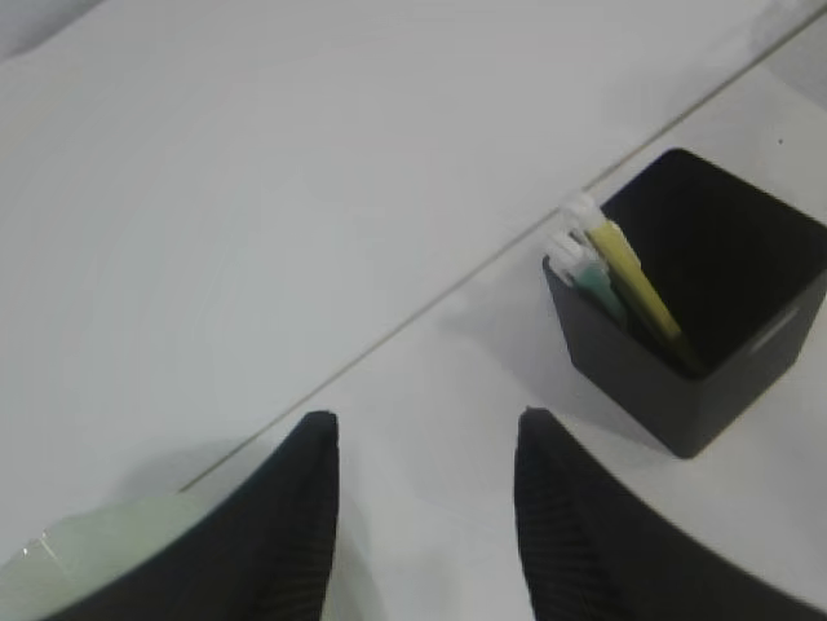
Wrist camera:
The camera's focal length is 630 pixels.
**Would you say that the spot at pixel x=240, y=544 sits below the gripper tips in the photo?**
yes

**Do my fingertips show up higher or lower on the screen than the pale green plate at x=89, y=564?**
higher

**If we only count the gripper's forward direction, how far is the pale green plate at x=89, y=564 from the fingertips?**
about 5.4 inches

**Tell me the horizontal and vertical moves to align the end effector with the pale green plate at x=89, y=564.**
left by 6.2 inches, then down by 6.3 inches

